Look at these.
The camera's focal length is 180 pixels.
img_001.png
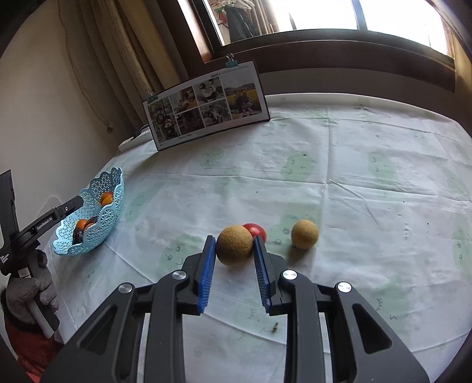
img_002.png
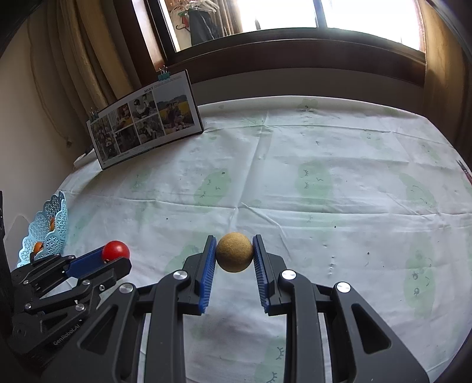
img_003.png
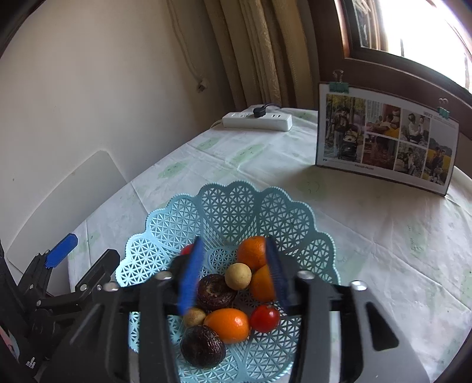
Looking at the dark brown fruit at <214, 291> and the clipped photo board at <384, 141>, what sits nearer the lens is the dark brown fruit.
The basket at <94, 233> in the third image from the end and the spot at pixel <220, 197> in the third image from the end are 7.7 inches apart.
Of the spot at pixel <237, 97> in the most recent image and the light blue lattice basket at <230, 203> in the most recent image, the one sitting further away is the spot at pixel <237, 97> in the most recent image.
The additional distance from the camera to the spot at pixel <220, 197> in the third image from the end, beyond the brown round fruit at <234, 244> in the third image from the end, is 5.0 inches.
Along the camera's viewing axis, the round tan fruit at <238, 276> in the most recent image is 5.8 inches out.
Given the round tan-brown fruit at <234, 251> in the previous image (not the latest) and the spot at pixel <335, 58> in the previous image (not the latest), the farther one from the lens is the spot at pixel <335, 58> in the previous image (not the latest).
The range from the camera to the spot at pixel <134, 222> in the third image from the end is 10.1 inches.
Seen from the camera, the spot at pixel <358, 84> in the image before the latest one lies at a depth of 17.6 inches.
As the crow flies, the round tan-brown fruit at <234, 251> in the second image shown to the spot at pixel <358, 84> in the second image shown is 27.9 inches.
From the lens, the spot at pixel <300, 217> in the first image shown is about 7.0 inches away.
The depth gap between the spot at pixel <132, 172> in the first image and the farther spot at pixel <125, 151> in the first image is 6.5 inches.
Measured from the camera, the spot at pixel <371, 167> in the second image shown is 7.3 inches away.
